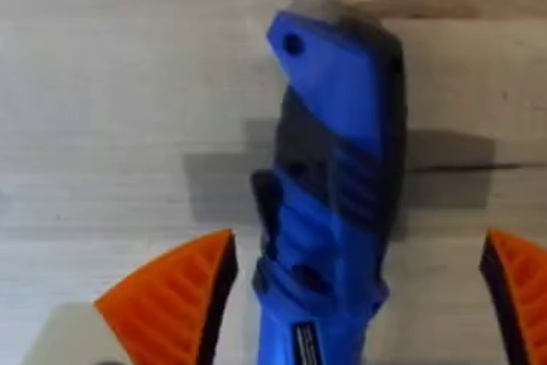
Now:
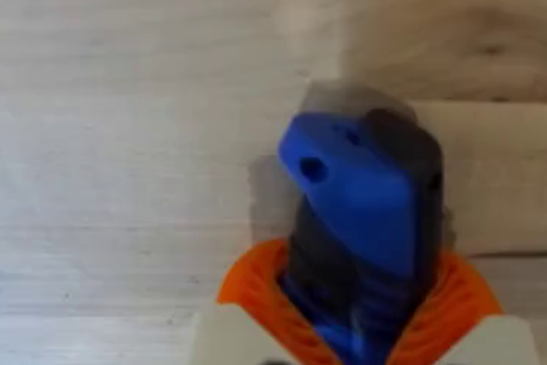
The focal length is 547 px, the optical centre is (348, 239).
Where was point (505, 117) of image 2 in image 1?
[422, 33]
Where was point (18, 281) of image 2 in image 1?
[13, 203]
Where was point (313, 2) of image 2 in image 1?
out of view
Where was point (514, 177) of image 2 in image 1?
[436, 90]
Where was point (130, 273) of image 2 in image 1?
[112, 192]
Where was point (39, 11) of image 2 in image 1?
out of view
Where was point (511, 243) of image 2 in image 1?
[442, 156]
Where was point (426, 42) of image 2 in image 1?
out of view
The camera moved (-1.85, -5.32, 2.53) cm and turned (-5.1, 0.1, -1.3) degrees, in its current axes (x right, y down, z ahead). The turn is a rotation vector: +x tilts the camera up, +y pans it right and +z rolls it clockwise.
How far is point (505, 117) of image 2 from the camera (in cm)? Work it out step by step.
In image 1: (422, 33)
Lens distortion: small
With the camera's turn undone = (422, 33) rotated by (5.1, -0.1, 1.3) degrees = (429, -23)
Parallax in y = -23 - 117 = -140 px
Pixels from centre = -23 - 239 = -262 px
Depth = (focal length * move down - pixels from centre * move ahead) / parallax = (547 * (-5.32) - (-262) * 2.53) / (-140) = (-2910.04 - (-662.86)) / (-140) = -2247.18 / (-140) = 16.1 cm
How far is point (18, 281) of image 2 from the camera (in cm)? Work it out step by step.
In image 1: (13, 203)
Lens distortion: small
With the camera's turn undone = (13, 203) rotated by (5.1, -0.1, 1.3) degrees = (10, 146)
Parallax in y = 146 - 281 = -135 px
Pixels from centre = 146 - 239 = -93 px
Depth = (focal length * move down - pixels from centre * move ahead) / parallax = (547 * (-5.32) - (-93) * 2.53) / (-135) = (-2910.04 - (-235.29)) / (-135) = -2674.75 / (-135) = 19.8 cm
